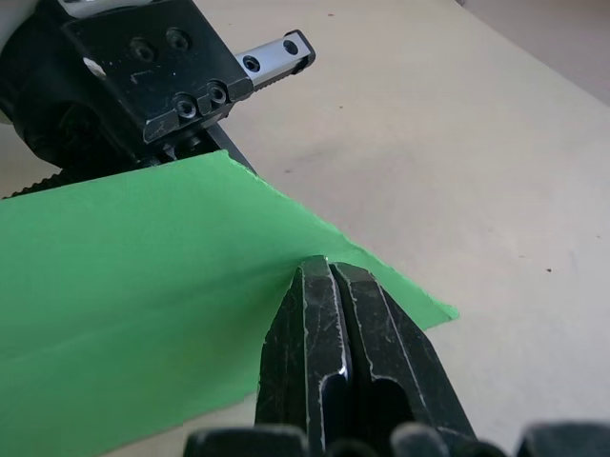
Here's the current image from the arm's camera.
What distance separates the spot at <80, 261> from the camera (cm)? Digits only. 8.3
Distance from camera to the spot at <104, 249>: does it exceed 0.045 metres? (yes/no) Yes.
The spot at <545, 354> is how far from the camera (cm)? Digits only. 12.3
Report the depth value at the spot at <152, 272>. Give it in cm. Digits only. 8.9
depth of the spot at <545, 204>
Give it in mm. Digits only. 165
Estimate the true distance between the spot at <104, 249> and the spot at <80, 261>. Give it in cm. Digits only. 0.6
